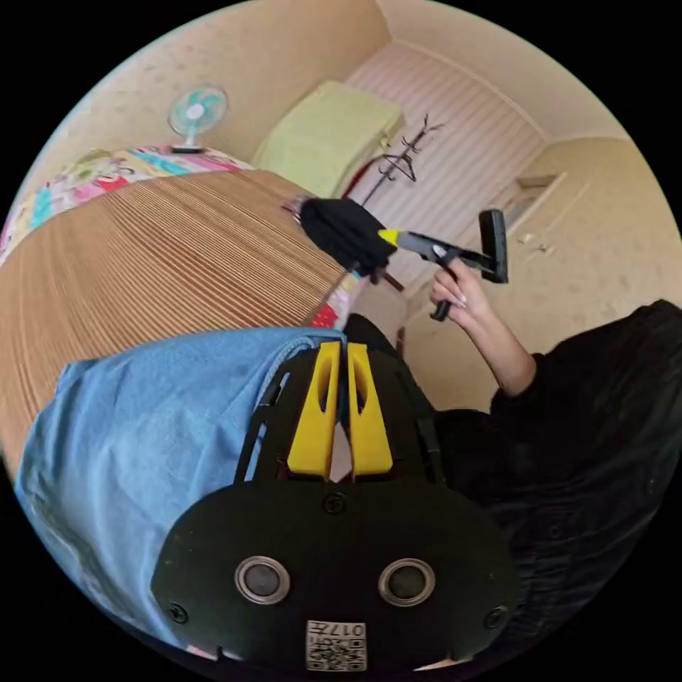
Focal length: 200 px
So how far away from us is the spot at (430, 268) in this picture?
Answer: Approximately 2111 mm.
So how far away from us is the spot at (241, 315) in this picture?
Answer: Approximately 295 mm.
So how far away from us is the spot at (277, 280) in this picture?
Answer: Approximately 387 mm.
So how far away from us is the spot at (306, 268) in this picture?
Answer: Approximately 472 mm.
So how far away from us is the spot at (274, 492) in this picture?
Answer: Approximately 47 mm.
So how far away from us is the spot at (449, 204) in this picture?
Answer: Approximately 1640 mm.
